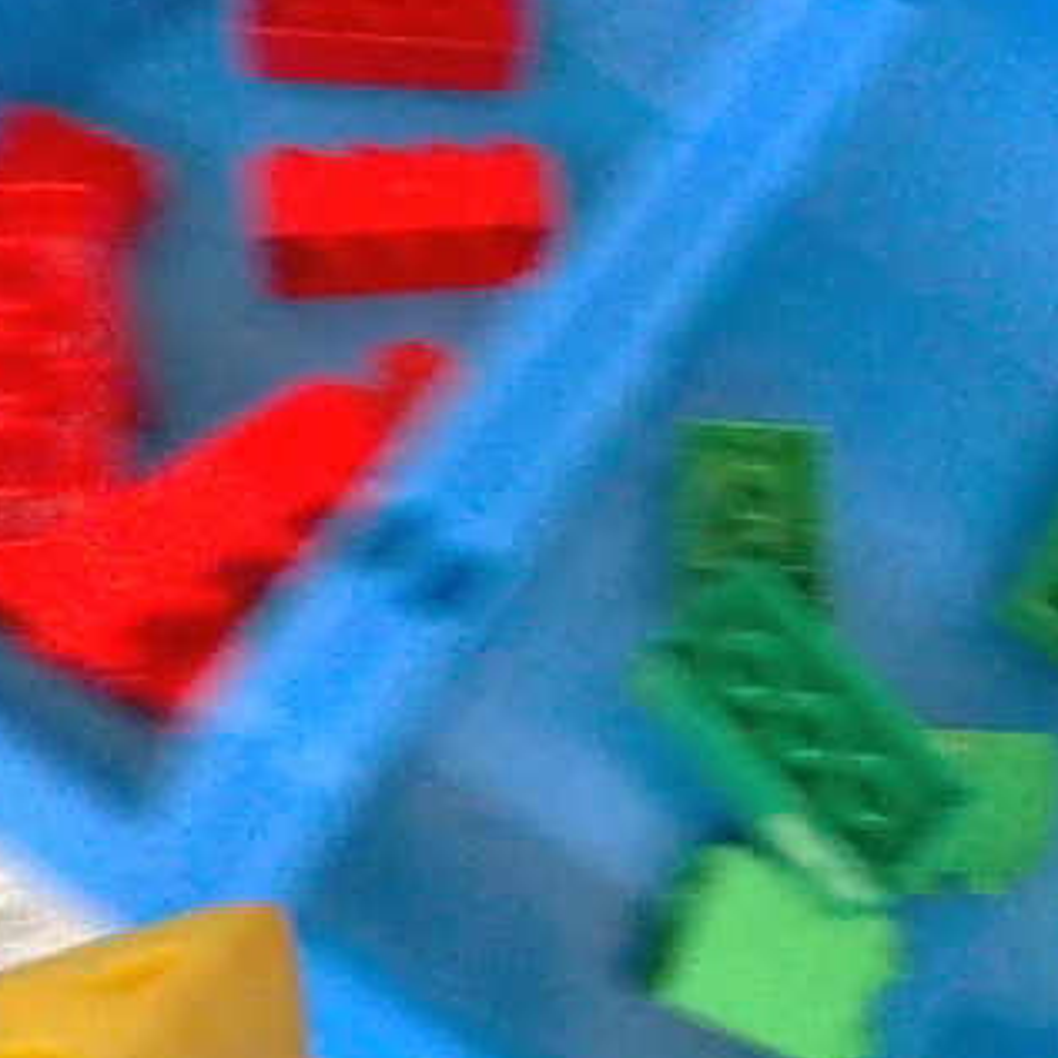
Scanning this photo from bottom to top, which do you reach first, the red two-by-two brick near (142, 584) or the red lego near (349, 5)? -> the red two-by-two brick
Suppose the frame were flipped horizontally; would the red two-by-two brick near (142, 584) then be leftward of the red lego near (349, 5)? -> no
Pushing the red two-by-two brick near (142, 584) leftward: does that bring it nearer the image centre? -> no
Which direction, left or right from the camera's perspective, does the red lego near (349, 5) travel if someone pushes it directly toward the long green brick near (811, 748)? -> right
